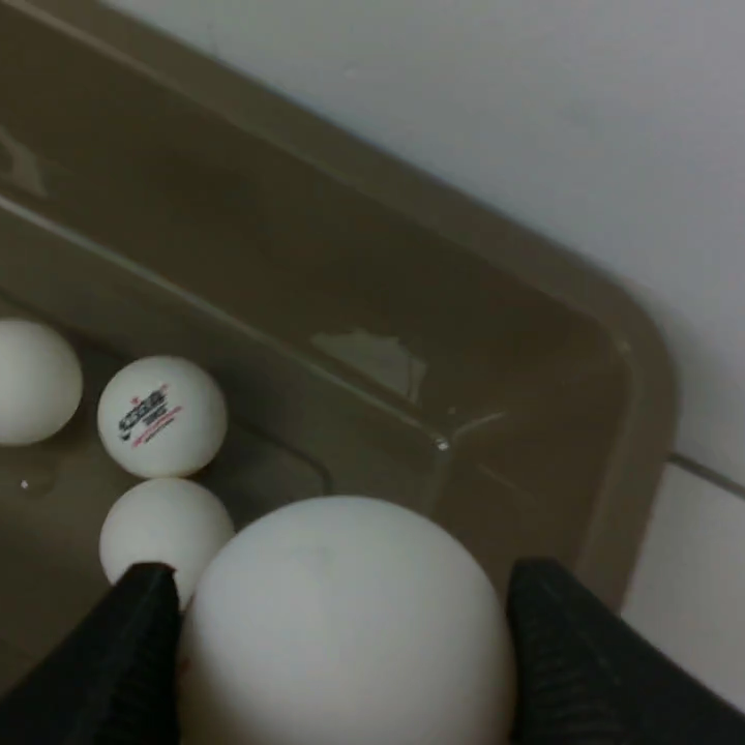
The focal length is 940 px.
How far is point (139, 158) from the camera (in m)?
0.290
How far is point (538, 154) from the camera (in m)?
0.253
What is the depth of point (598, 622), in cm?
9.6
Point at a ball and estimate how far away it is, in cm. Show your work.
Location: (11, 365)
Opposite edges: (12, 319), (12, 445)
Apparent span = 445 − 319 = 126 px
Real span ≈ 3.8 cm
Depth = focal length × real span / apparent span = 940 × 3.8 / 126 = 28.3 cm
